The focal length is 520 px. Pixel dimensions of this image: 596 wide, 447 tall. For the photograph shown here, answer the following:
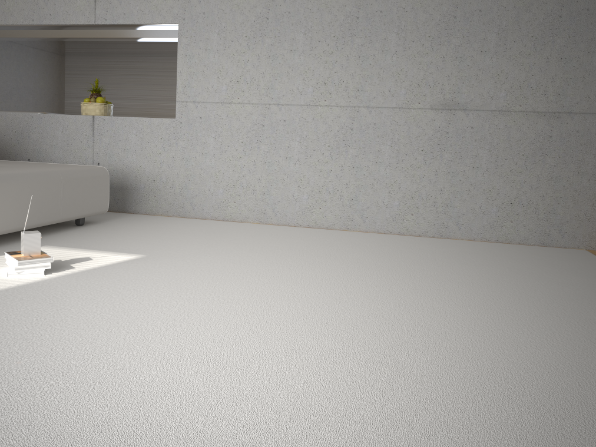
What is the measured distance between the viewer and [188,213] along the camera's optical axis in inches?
211

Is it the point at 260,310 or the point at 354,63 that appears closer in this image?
the point at 260,310

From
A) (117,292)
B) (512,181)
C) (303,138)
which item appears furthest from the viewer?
(303,138)

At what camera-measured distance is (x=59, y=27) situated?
5560 millimetres

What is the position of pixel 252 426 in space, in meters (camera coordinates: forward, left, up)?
(1.54, 0.13, -0.58)

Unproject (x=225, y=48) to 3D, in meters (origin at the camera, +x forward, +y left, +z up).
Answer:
(5.05, 0.72, 1.73)

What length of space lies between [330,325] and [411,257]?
5.62 ft

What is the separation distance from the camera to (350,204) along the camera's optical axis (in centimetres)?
499

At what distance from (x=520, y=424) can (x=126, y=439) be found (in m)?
1.14

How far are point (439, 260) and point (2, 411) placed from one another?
3027mm

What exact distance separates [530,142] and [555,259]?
3.59 feet

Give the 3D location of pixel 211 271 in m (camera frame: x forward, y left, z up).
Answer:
(3.25, 0.53, -0.30)

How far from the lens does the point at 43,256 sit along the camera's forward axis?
303 cm

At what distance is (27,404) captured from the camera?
1598 millimetres

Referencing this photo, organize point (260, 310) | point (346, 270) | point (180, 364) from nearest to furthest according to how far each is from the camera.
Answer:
point (180, 364)
point (260, 310)
point (346, 270)

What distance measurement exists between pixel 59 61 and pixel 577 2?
8.94 metres

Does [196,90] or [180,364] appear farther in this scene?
[196,90]

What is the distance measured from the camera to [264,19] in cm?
492

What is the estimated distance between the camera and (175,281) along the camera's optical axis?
3.00 metres

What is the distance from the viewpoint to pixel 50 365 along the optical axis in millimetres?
1865

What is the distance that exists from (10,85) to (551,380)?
9355mm

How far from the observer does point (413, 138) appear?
15.7 feet

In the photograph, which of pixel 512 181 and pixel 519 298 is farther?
pixel 512 181
